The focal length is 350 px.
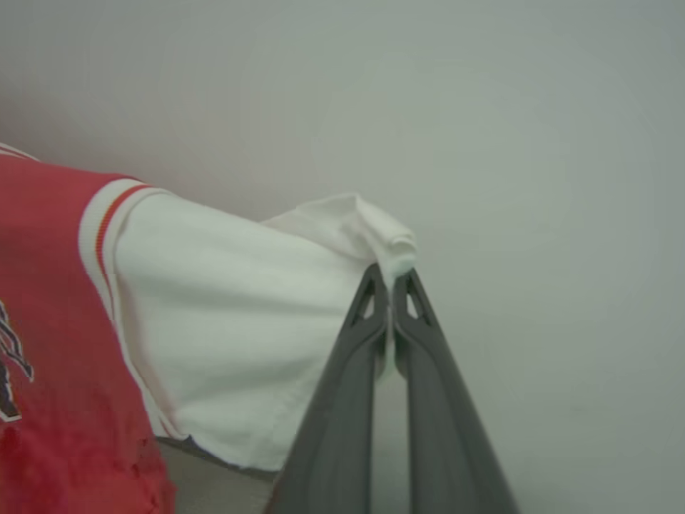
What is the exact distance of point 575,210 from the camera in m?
0.226

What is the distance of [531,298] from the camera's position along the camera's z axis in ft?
0.866

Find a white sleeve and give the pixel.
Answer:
(231, 322)

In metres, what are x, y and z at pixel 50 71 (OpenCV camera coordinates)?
(-0.199, -0.127, 0.250)

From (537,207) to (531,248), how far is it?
3.2cm

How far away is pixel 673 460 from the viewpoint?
0.327 m

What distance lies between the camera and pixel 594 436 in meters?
0.326

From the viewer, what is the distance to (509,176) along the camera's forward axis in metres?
0.224

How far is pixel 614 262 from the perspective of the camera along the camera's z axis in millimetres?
238

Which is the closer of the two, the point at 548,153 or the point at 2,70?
the point at 548,153

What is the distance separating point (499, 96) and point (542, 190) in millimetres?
71

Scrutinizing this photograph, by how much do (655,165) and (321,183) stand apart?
0.743ft

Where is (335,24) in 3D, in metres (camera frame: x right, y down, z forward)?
(-0.004, -0.137, 0.204)

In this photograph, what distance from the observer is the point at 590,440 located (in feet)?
1.080

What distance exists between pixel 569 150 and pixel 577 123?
17mm

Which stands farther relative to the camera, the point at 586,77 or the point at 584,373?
the point at 584,373

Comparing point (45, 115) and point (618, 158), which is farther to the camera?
point (45, 115)

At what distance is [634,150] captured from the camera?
20.0cm
